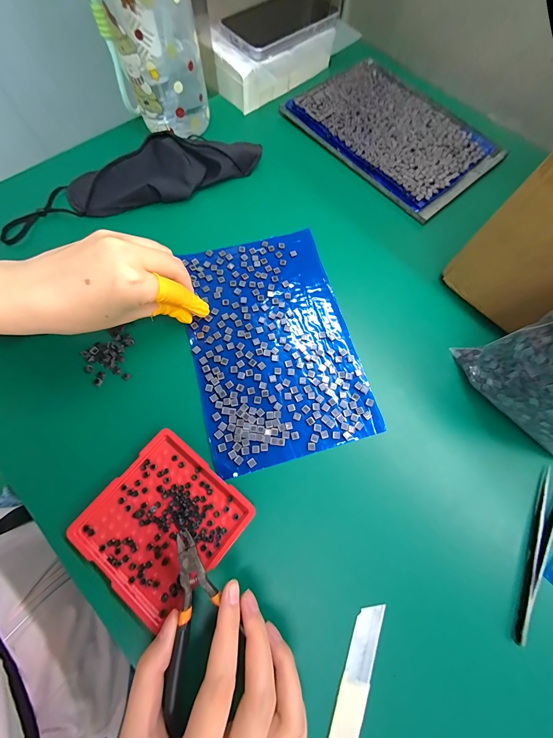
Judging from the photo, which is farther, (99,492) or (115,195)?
(115,195)

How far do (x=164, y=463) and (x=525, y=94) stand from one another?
2.094ft

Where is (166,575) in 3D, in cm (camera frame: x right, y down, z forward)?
(-8.0, 15.1, 20.6)

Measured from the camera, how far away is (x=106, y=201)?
0.981ft

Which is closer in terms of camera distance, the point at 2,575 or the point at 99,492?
the point at 99,492

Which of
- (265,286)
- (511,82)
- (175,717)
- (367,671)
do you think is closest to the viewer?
(175,717)

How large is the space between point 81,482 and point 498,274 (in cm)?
39.3

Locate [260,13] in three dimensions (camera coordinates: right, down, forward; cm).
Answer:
(-2.1, -46.0, 36.5)

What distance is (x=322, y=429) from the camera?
0.800 feet

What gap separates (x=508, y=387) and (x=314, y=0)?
0.572 metres

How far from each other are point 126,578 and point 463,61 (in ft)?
2.358

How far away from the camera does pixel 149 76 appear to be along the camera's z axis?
0.969 feet

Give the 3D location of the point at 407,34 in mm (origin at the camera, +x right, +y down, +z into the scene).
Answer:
(188, -477, 402)

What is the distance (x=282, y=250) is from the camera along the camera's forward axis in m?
0.304

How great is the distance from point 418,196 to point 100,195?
1.157 ft

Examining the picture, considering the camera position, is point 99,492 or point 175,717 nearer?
point 175,717

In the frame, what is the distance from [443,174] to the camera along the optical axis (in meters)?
0.340

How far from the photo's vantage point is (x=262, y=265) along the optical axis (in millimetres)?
297

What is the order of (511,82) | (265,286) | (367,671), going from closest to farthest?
(367,671) < (265,286) < (511,82)

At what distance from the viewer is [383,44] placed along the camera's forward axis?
0.418 metres

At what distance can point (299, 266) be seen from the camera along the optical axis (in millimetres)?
298

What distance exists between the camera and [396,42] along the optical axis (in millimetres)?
412

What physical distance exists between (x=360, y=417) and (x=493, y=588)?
0.554 feet
